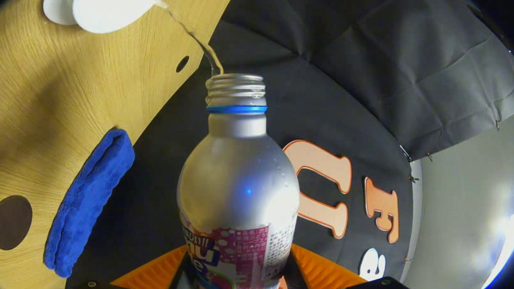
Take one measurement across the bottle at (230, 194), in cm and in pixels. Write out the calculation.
Actual span ≈ 5.8 cm
Edges: (177, 187), (299, 203)
Span in pixels = √((299 − 177)² + (203 − 187)²) = 123 px
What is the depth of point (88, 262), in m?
0.33
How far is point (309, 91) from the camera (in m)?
0.68
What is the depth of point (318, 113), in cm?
68.0
